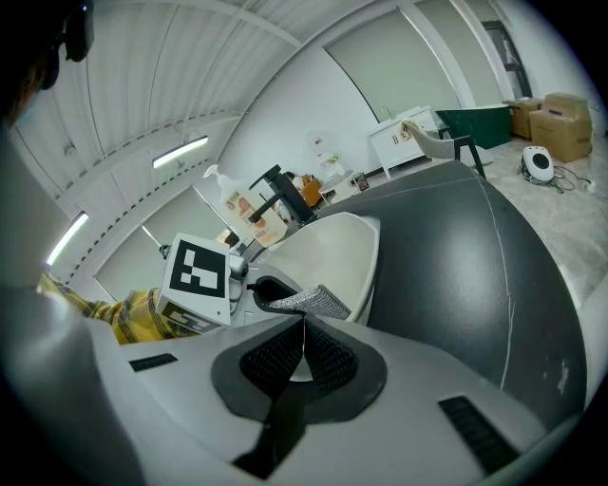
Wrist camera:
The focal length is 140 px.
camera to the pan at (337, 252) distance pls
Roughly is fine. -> about 32 centimeters
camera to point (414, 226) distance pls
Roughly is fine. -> about 17 centimeters
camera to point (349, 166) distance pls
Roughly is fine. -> about 253 centimeters
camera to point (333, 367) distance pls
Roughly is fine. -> about 7 centimeters
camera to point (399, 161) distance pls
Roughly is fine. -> about 183 centimeters
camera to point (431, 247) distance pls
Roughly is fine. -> about 13 centimeters
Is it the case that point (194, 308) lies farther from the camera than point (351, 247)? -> no
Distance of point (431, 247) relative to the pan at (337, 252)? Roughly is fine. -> about 20 centimeters
